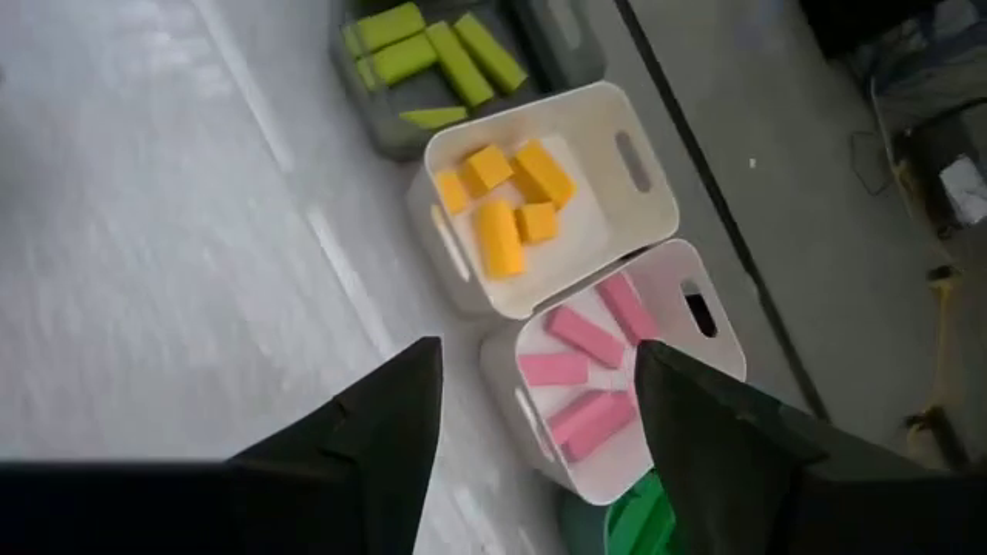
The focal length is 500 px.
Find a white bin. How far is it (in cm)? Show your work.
Position in the image: (619, 216)
Edges: (429, 252), (649, 142)
Apparent size = √((649 − 429)² + (252 − 142)²) = 246 px
Actual size ≈ 20.8 cm
Distance from the camera = focal length × actual size / apparent size = 500 × 20.8 / 246 = 42.3 cm
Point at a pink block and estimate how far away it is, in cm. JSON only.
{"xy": [566, 324], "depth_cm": 42.3}
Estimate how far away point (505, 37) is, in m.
0.470
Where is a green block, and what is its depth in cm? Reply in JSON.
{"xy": [488, 53], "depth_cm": 44.2}
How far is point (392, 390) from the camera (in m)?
0.079
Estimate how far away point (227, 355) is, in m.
0.330
